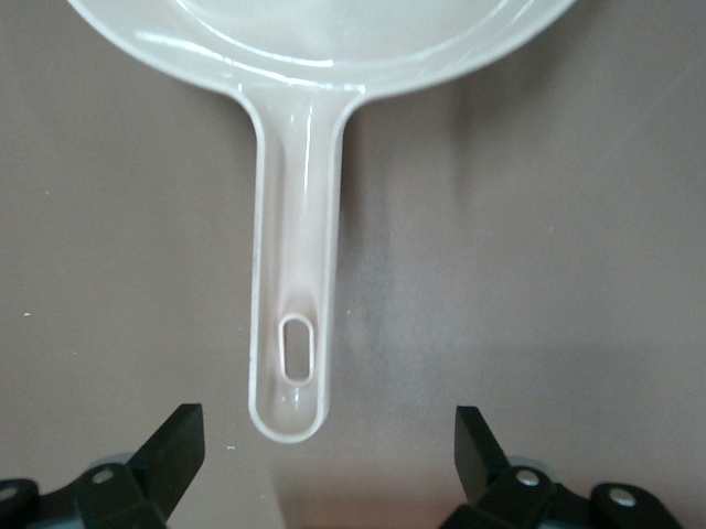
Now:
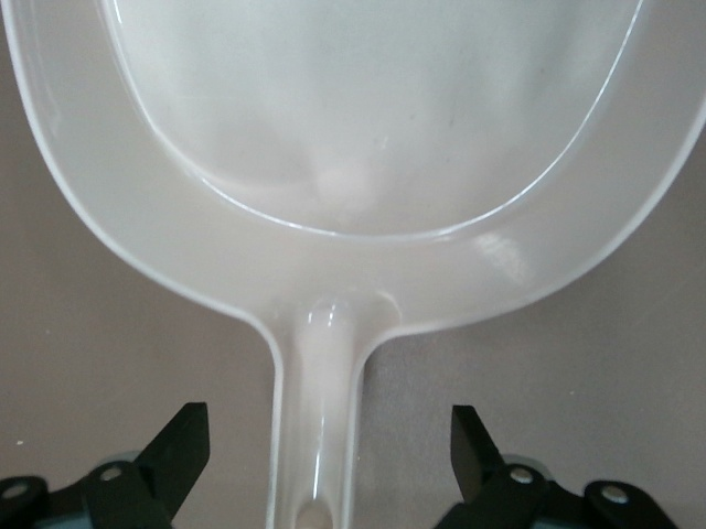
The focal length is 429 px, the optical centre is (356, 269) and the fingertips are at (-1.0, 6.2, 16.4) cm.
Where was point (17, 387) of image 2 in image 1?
[21, 256]
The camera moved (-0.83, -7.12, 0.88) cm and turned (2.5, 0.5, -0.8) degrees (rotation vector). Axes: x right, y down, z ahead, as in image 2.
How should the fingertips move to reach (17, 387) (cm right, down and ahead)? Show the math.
Match in image 1: (21, 256)
Lens distortion: small
Corrected for the turn = (21, 256) rotated by (-2.5, -0.5, 0.8) degrees = (15, 270)
Disparity in y = 270 - 387 = -117 px
Pixels from centre = 270 - 269 = 1 px
Depth = (focal length × move down - pixels from centre × move ahead) / disparity = (429 × (-7.12) - 1 × 0.88) / (-117) = (-3054.48 - 0.88) / (-117) = -3055.36 / (-117) = 26.1 cm
Right of the camera ≈ -20.9 cm
Down from the camera ≈ 7.3 cm
Offset = (right, down, depth) - fingertips = (-20.9, 7.3, 26.1) - (-1.0, 6.2, 16.4) = (-19.9, 1.1, 9.7) cm
Between the fingers? no
